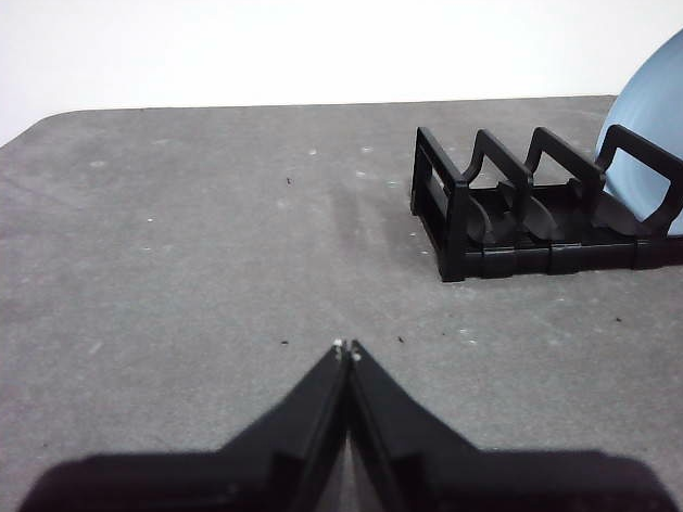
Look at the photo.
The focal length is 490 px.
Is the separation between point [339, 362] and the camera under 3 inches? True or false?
False.
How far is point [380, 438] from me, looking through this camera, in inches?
3.2 inches.
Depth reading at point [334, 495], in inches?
4.2 inches.
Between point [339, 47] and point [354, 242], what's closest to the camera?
Point [354, 242].
